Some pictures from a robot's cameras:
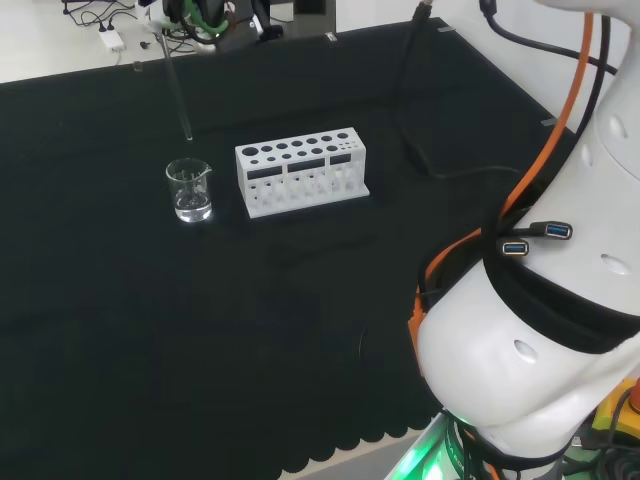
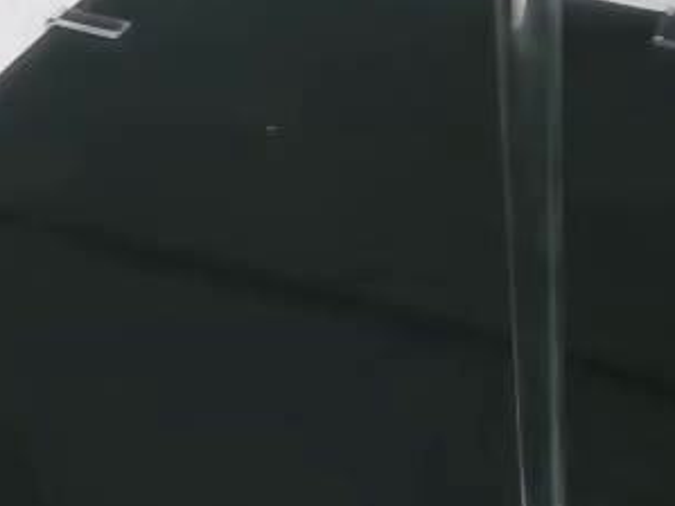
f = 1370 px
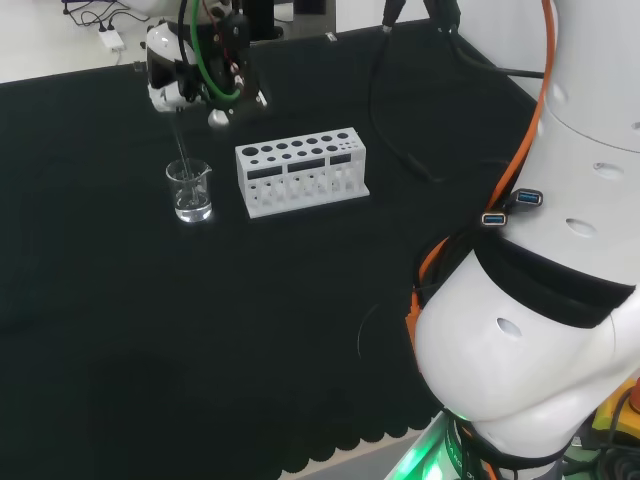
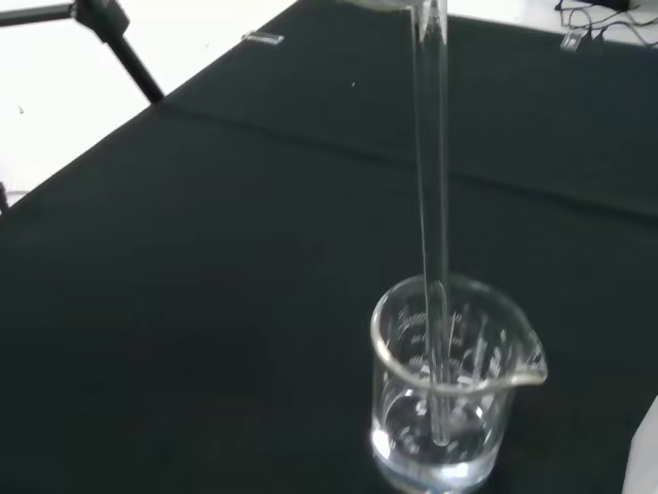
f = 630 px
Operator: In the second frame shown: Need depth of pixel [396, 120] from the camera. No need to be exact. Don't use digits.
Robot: Seven hundred fifty-two millimetres.
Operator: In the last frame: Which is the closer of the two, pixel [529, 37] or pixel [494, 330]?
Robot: Pixel [494, 330].
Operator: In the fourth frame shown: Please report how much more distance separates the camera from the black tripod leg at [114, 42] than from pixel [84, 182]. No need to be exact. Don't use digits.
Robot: Eighty-five millimetres.
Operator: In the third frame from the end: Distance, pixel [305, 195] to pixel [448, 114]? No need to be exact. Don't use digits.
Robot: One hundred ten millimetres.
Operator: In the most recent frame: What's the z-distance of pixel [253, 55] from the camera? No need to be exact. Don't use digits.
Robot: Seven hundred five millimetres.
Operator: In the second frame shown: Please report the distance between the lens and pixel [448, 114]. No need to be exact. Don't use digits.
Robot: Seven hundred fifty-eight millimetres.
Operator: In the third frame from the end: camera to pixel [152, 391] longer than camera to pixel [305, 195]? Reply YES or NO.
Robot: NO.
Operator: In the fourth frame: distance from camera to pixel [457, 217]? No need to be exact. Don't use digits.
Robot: Four hundred eighty millimetres.
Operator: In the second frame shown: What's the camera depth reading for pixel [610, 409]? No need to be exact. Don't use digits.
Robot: Five hundred eighty-two millimetres.
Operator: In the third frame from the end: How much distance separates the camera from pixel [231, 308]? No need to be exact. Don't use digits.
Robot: Six hundred twenty-three millimetres.
